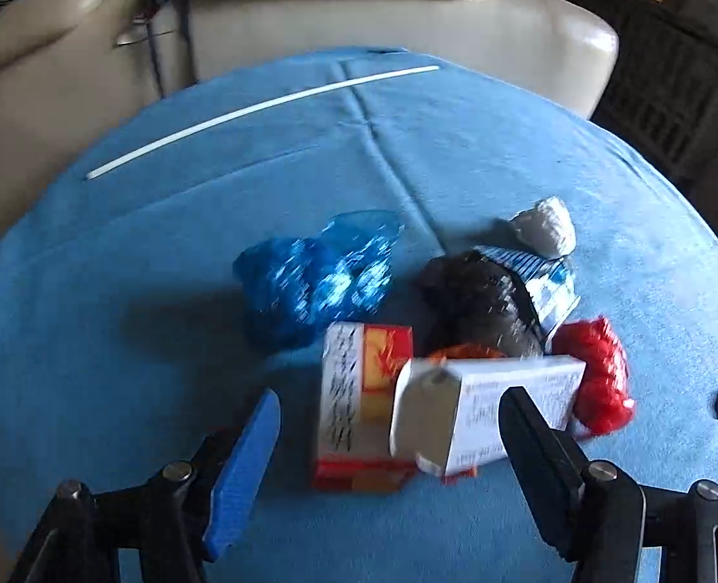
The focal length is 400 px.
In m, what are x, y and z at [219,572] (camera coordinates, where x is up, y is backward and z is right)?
(-0.149, -0.163, -0.077)

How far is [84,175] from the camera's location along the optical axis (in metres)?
0.370

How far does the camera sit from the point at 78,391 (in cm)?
21.8

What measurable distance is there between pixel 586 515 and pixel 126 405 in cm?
25.4

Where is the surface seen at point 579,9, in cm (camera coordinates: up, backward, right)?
(62.5, -60.2, 47.2)

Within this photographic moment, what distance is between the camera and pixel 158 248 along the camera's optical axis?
303 millimetres

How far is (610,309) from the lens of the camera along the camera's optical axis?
0.291m

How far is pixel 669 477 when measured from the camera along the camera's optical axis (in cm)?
19.5

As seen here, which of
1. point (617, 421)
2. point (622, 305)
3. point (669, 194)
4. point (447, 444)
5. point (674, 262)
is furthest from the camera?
point (669, 194)

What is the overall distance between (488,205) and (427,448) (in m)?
0.273

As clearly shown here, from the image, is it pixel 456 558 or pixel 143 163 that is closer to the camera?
pixel 456 558

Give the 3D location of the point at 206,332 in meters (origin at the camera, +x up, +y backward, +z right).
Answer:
(-0.028, -0.258, -0.105)

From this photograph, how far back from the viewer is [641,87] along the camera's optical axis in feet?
4.762

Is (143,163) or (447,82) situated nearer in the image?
(143,163)

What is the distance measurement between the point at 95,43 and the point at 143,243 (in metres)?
0.520

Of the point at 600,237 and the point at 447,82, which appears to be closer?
the point at 600,237

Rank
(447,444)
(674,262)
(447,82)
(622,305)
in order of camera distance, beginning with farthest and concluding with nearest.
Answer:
(447,82) > (674,262) > (622,305) > (447,444)

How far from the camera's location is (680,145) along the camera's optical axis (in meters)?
1.307

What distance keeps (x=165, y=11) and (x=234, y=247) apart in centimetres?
52.6

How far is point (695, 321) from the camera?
286 millimetres

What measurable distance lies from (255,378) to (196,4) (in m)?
0.628

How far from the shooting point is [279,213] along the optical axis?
1.104 feet

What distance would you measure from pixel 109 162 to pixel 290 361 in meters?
0.351
